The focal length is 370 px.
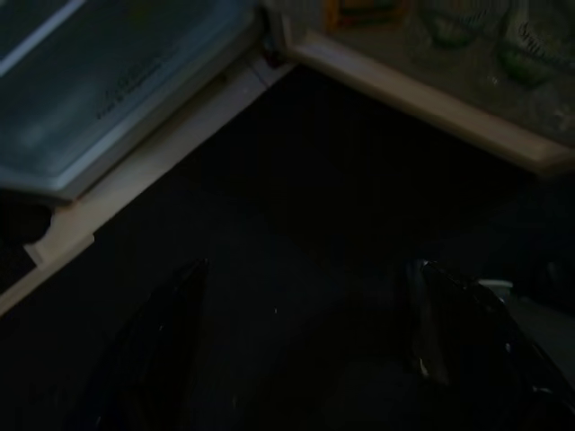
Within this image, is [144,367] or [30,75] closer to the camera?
[144,367]

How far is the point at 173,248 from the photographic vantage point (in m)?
0.603

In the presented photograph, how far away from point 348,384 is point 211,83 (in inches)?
21.23

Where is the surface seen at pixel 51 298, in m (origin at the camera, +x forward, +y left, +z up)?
(0.620, 0.407, -0.143)

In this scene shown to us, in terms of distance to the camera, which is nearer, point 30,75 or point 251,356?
point 30,75

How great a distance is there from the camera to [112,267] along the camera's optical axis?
0.611 metres

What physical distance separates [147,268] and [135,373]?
0.579 meters

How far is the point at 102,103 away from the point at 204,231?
9.39 inches

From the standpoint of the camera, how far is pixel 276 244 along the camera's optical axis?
58.9cm

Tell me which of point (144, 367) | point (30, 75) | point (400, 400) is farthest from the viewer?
point (400, 400)

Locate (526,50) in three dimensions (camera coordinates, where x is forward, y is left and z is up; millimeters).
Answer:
(310, -202, 140)

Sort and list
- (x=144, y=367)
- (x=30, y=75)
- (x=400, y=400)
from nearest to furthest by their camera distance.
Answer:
(x=144, y=367) < (x=30, y=75) < (x=400, y=400)

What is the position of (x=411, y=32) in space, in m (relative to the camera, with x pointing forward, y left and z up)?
(0.369, -0.123, 0.185)

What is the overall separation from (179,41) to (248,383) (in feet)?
1.714

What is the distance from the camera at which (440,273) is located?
100 mm

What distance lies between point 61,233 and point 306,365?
475 millimetres

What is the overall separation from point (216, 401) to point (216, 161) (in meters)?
0.385

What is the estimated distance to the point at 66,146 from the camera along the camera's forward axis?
543 millimetres

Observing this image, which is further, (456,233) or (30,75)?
(456,233)

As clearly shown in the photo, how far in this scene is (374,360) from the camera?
56.1cm

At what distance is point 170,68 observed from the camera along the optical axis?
542mm

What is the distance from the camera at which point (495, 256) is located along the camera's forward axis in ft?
1.880

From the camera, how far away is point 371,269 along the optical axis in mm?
576
